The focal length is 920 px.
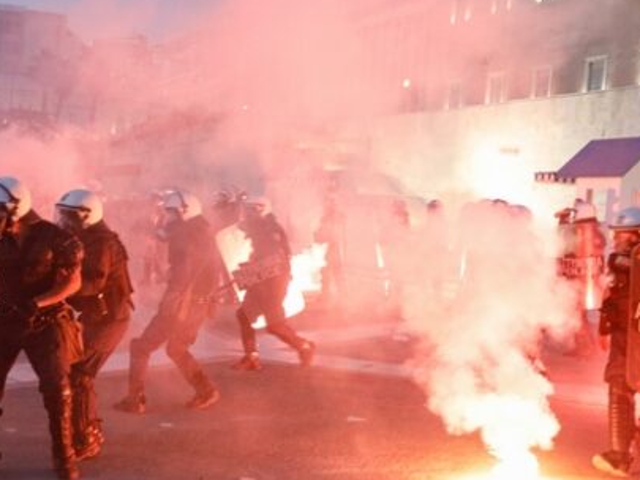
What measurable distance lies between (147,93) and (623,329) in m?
16.5

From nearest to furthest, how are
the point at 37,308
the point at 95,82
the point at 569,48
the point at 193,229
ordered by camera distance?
the point at 37,308, the point at 193,229, the point at 95,82, the point at 569,48

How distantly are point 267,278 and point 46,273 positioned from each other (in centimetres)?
378

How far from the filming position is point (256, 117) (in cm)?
2248

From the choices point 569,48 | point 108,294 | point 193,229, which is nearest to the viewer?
point 108,294

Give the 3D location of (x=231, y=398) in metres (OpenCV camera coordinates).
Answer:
(-0.74, 1.33, 7.72)

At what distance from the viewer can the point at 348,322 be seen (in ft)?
40.6

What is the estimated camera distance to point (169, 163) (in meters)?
23.1

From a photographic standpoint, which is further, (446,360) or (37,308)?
(446,360)

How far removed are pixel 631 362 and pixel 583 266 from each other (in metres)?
4.10

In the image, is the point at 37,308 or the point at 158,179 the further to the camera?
the point at 158,179

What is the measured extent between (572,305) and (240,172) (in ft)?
45.1

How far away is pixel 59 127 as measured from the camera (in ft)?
75.9

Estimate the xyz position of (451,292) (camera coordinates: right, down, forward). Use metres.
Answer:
(2.08, 0.84, 14.68)

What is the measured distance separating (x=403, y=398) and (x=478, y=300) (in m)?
2.19

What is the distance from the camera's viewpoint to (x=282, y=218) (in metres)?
20.9

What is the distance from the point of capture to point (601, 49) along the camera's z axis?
2488 cm

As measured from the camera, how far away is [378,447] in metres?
6.38

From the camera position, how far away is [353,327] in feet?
39.3

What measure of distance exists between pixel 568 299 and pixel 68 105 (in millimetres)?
16464

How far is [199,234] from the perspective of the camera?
24.5ft

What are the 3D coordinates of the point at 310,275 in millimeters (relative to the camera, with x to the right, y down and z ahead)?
(-147, 546, 14161)
